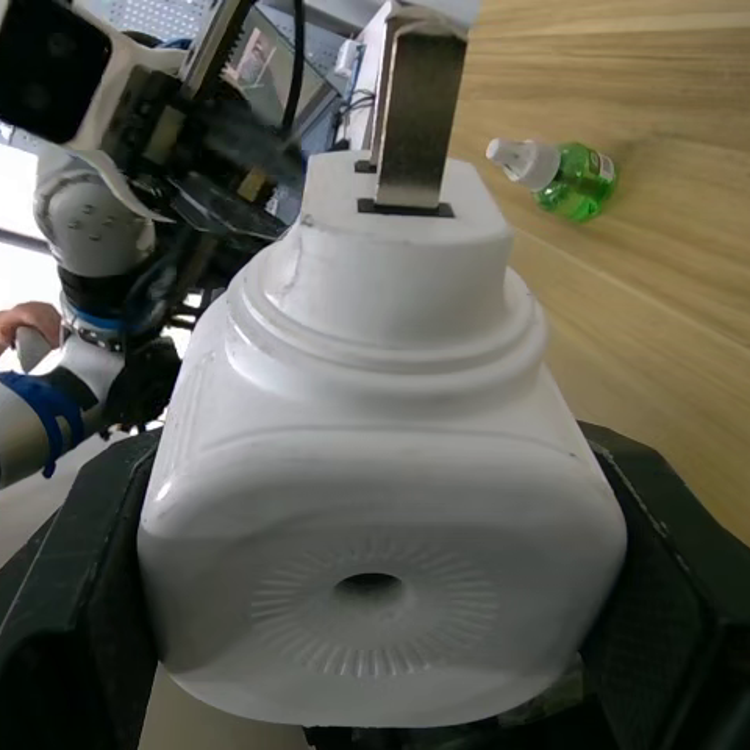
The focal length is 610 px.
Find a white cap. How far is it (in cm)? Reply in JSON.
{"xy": [528, 163], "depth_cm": 37.0}
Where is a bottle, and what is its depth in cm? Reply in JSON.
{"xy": [571, 178], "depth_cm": 37.7}
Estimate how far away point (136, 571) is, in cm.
7.0
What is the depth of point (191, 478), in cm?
6.2
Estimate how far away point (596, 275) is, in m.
0.38
